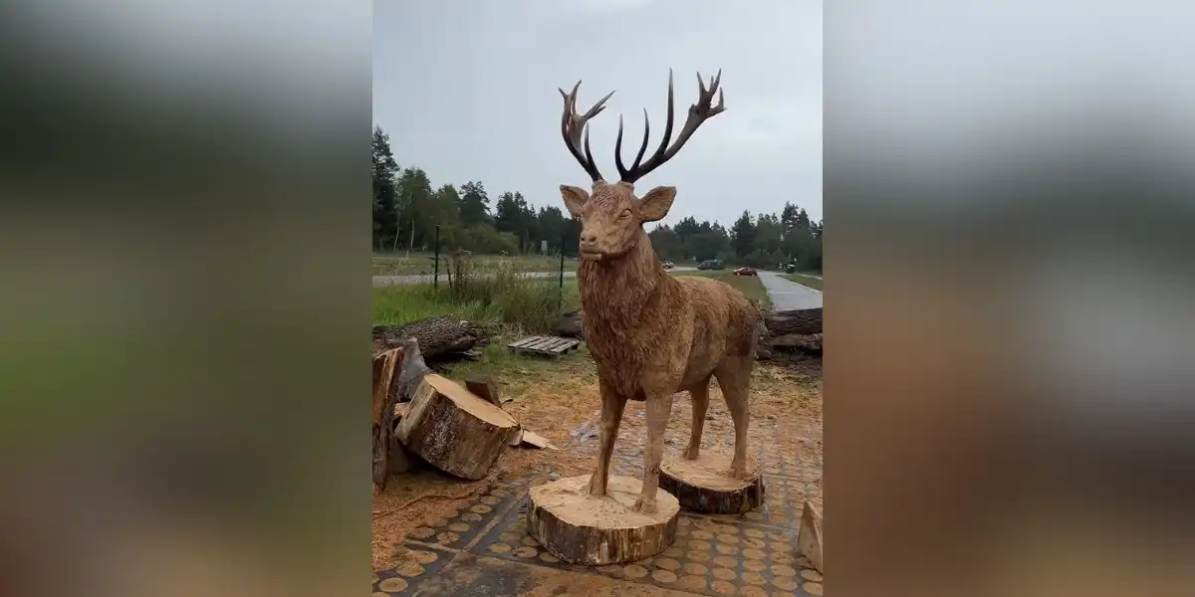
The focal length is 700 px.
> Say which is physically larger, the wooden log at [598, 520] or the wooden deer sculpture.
The wooden deer sculpture
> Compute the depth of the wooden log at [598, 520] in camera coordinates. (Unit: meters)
3.43 m
